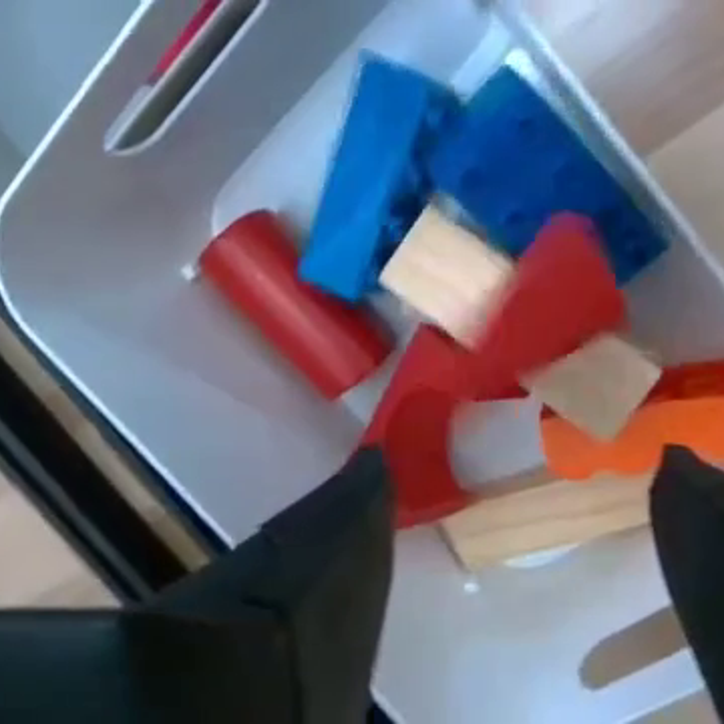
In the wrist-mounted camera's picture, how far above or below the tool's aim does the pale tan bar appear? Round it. Shift 7 cm down to line up.
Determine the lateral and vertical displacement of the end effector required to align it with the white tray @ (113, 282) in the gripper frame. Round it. Approximately 10 cm left and 2 cm up.
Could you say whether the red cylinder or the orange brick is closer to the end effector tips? The nearer one: the orange brick.
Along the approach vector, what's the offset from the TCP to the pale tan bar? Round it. Estimated 9 cm.
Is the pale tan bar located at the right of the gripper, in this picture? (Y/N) Y
